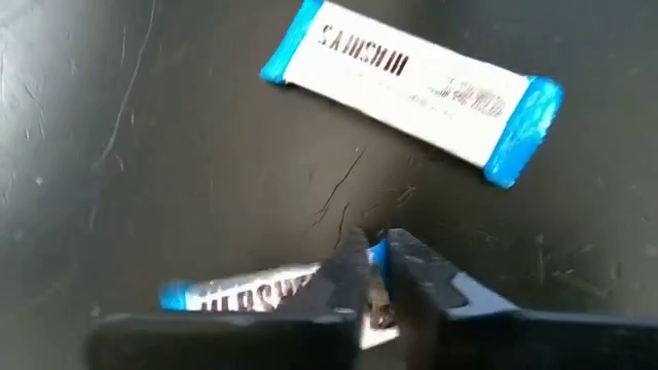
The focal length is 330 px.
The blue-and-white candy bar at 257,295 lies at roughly 11 cm from the camera.
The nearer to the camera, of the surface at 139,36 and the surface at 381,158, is the surface at 381,158.
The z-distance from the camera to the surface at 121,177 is 13 cm.
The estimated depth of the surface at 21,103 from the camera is 14 cm.
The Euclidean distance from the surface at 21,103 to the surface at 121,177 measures 6 cm.
